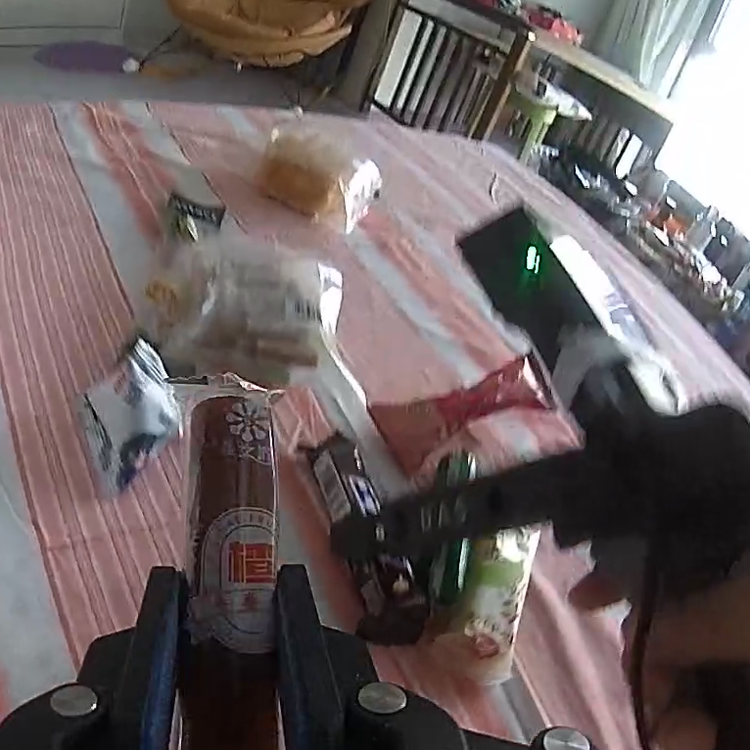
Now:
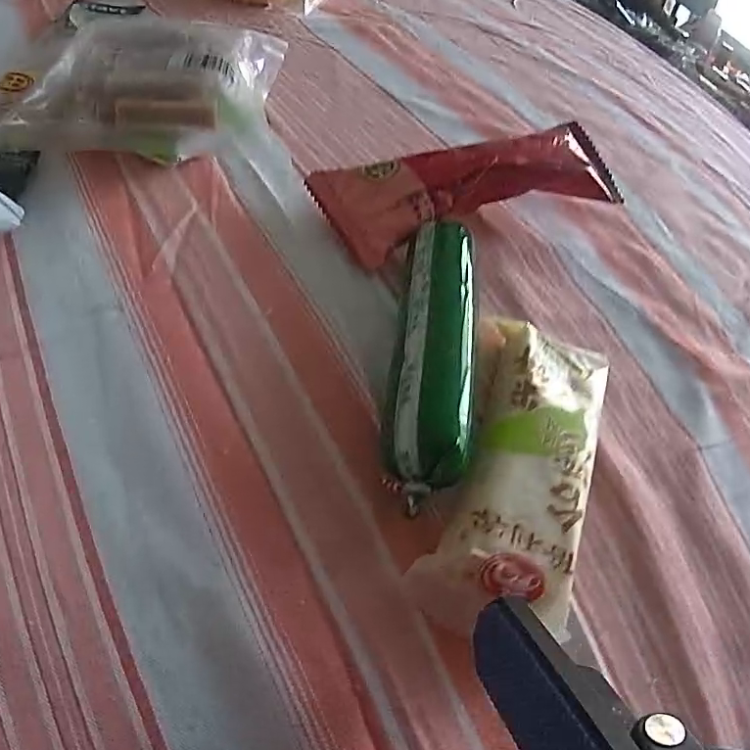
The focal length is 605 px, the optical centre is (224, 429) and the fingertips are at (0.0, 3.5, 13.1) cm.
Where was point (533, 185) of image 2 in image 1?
[504, 408]
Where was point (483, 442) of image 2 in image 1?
[470, 579]
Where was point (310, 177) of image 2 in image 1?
[371, 407]
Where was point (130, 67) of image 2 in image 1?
[261, 312]
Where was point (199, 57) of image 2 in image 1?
[303, 305]
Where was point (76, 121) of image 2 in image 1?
[231, 354]
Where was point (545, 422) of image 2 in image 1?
[502, 568]
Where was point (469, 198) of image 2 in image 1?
[466, 422]
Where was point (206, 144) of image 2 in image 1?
[304, 375]
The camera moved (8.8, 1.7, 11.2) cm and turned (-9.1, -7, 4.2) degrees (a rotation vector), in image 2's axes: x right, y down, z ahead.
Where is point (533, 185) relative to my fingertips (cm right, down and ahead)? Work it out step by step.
Same point in image 1: (504, 408)
Lens distortion: too large to triangulate
Estimated depth: about 18.9 cm
Right of the camera: about 11.4 cm
Down from the camera: about -9.0 cm
From the fingertips = (right, down, depth) - fingertips = (11.4, -9.0, 18.9) - (0.0, 3.5, 13.1) = (11.4, -12.5, 5.8) cm
Is that point where the fingertips would close? no
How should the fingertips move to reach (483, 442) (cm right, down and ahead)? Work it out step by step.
Same point in image 1: (470, 579)
Lens distortion: too large to triangulate
Estimated depth: about 13.8 cm
Right of the camera: about 6.3 cm
Down from the camera: about 0.3 cm
From the fingertips = (right, down, depth) - fingertips = (6.3, 0.3, 13.8) - (0.0, 3.5, 13.1) = (6.3, -3.2, 0.7) cm
Is that point where the fingertips would close? no
